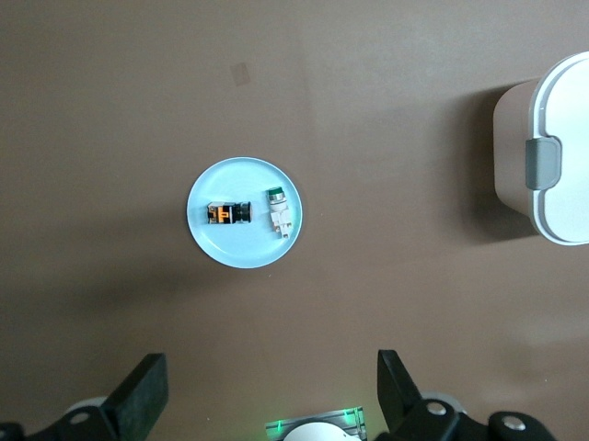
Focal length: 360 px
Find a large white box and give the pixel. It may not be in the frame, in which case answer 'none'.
(560, 164)
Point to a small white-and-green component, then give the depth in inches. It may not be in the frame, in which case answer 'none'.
(281, 209), 22 inches
